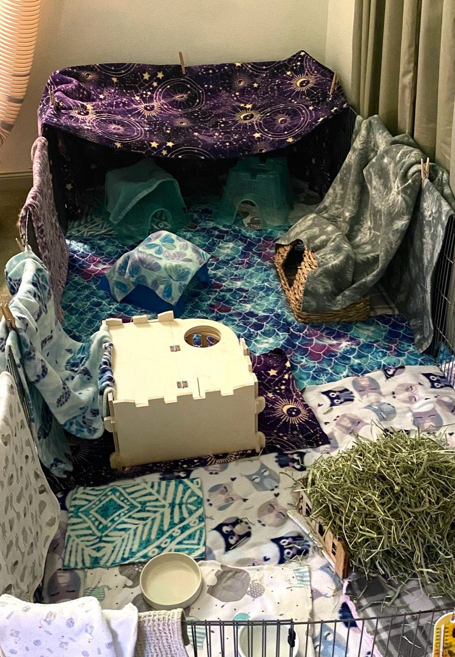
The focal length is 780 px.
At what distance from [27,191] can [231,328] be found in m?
1.71

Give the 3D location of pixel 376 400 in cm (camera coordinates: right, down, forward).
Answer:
(46, 22, 240)

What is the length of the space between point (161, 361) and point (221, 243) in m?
1.15

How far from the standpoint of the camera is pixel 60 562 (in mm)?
1919

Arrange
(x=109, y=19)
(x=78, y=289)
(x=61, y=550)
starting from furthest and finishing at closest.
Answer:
(x=109, y=19) > (x=78, y=289) > (x=61, y=550)

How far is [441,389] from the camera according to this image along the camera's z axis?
2425mm

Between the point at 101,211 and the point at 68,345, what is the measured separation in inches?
49.1

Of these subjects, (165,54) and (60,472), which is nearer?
(60,472)

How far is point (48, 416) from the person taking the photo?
83.6 inches

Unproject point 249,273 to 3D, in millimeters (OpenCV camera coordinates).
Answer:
(88, -218, 3059)

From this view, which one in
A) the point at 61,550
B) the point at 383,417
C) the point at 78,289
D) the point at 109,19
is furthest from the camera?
the point at 109,19

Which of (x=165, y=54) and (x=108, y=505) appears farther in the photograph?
(x=165, y=54)

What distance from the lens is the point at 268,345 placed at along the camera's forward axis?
2.66 m

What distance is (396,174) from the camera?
2629 millimetres

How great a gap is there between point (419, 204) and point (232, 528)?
125 cm

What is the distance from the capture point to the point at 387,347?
103 inches

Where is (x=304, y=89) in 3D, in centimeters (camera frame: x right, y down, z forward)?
(34, -105, 339)

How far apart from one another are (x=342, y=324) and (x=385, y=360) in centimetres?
25

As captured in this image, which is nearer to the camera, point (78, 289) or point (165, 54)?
point (78, 289)

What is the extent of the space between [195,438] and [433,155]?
1.28 metres

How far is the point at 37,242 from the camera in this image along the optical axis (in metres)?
2.43

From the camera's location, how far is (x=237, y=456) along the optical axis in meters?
2.22

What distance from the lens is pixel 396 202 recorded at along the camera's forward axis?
103 inches
